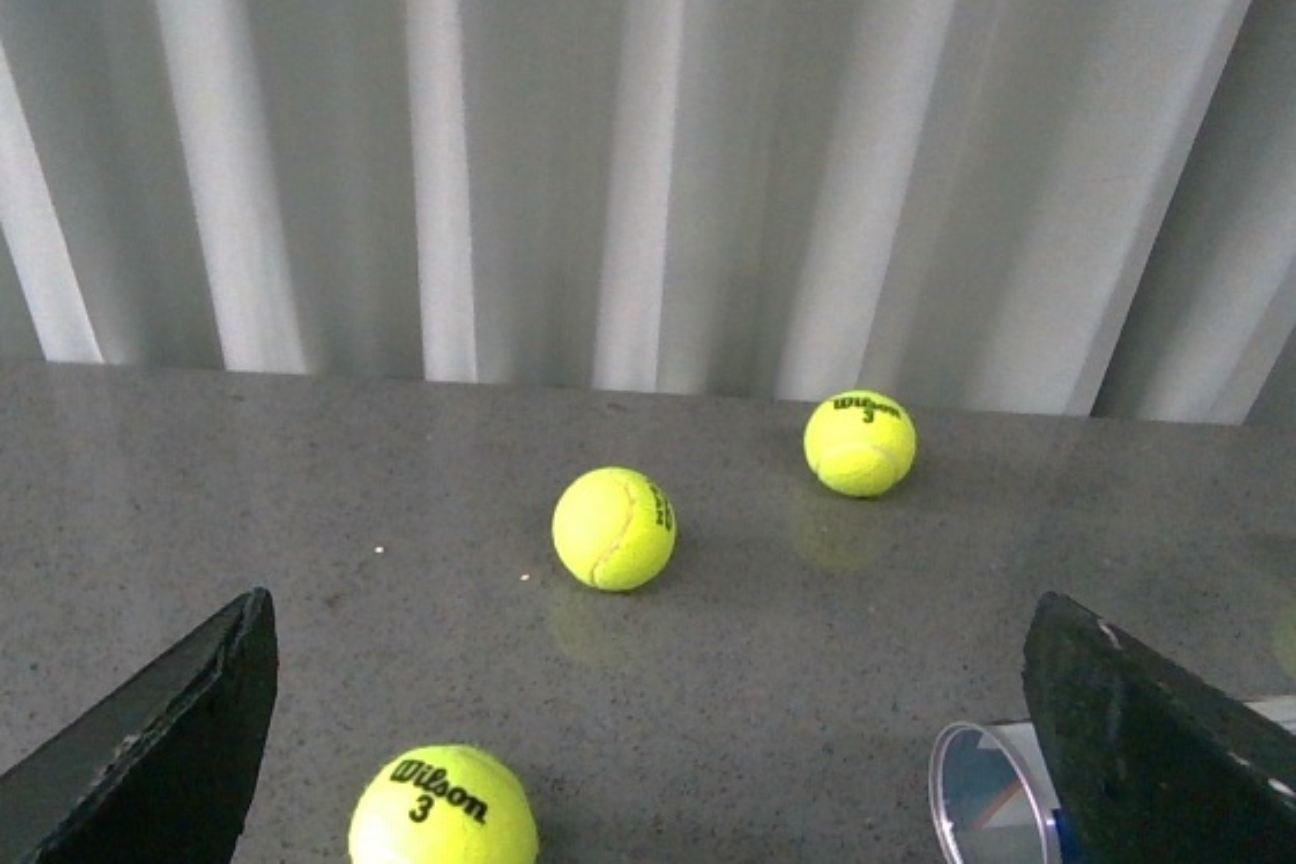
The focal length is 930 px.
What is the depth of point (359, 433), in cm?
63.9
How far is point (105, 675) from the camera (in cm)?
43.5
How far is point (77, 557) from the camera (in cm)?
50.8
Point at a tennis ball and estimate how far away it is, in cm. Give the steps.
Pixel: (442, 839)
Edges: (349, 844), (537, 844)
Apparent size = 537 - 349 = 188 px
Real size ~ 6.5 cm
Distance from the camera = focal length * real size / apparent size = 930 * 6.5 / 188 = 32.2 cm
